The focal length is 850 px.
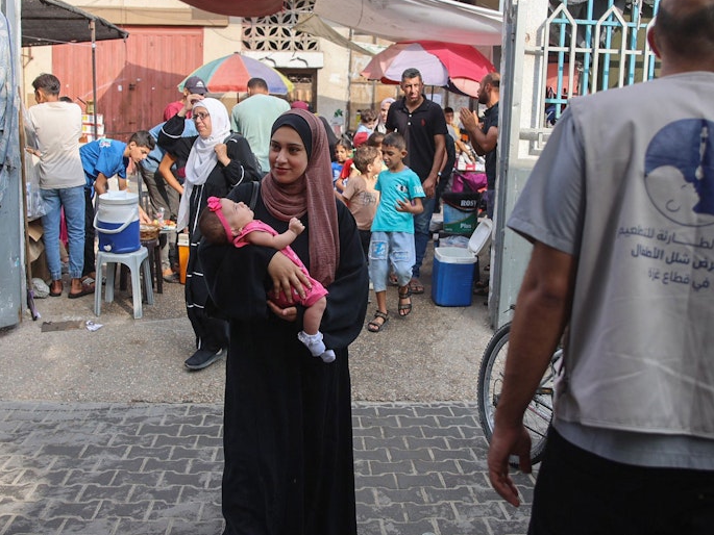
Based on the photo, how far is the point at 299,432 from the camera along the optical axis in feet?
10.7

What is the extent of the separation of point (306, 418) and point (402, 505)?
929 mm

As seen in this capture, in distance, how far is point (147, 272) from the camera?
753 cm

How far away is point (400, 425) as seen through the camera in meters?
5.03

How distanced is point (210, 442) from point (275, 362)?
1.69 metres

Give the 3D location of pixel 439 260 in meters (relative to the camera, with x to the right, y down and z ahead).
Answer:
(0.72, -0.06, 7.46)

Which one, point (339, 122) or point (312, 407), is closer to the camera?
point (312, 407)

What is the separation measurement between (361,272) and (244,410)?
0.70 metres

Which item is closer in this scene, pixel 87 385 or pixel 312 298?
pixel 312 298

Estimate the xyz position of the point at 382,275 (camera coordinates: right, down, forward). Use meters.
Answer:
(0.20, 0.06, 6.96)

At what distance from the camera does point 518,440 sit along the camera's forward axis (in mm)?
2081

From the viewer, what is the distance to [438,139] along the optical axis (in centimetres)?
808

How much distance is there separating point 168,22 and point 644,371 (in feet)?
61.1

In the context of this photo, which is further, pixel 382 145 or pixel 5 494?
pixel 382 145

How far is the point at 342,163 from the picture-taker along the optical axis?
400 inches

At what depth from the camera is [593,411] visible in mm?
1882

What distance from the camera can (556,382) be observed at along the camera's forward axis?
2.10 meters

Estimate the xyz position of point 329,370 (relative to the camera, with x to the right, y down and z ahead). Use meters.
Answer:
(-0.11, 0.40, 3.34)

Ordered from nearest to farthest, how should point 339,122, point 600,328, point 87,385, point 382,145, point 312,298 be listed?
point 600,328
point 312,298
point 87,385
point 382,145
point 339,122

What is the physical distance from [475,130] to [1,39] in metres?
3.81

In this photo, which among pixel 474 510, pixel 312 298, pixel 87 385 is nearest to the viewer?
pixel 312 298

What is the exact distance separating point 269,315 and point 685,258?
167 cm

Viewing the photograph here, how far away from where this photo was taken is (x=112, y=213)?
22.7 feet
